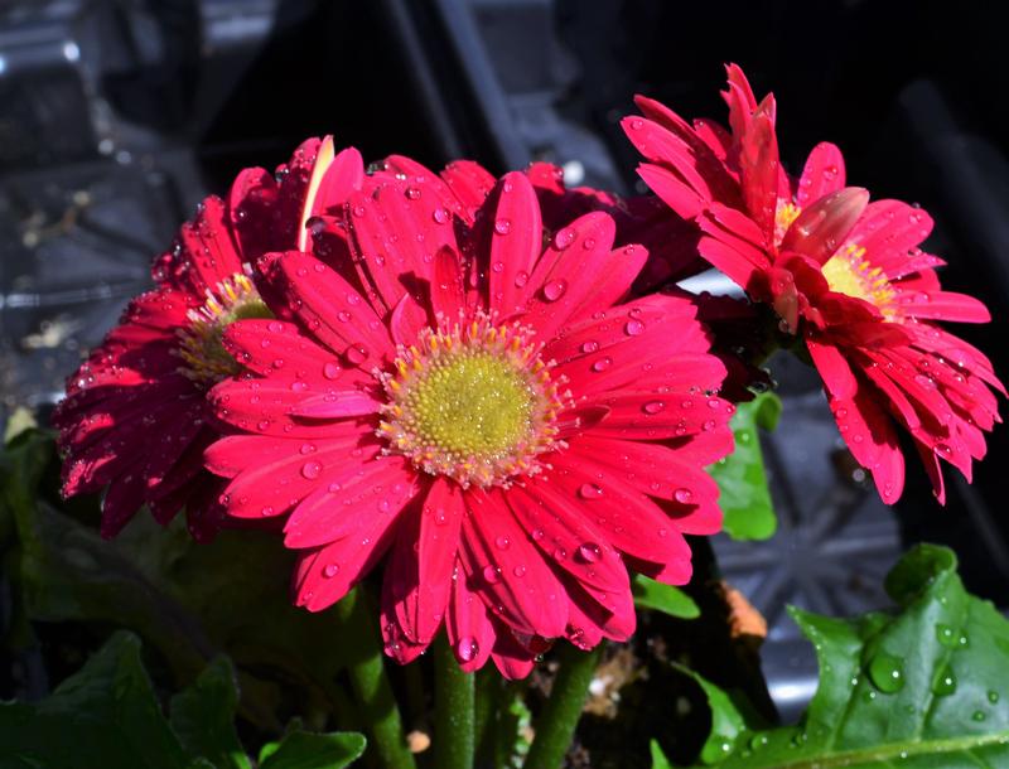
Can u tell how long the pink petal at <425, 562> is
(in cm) Maybe 2.3 cm.
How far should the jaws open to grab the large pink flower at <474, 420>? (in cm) I'd estimate 7.5 cm.
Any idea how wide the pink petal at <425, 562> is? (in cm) Somewhere near 0.9 cm.
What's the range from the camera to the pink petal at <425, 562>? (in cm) 23.7 cm, roughly.
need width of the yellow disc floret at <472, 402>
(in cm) I'd put it at 2.6 cm.
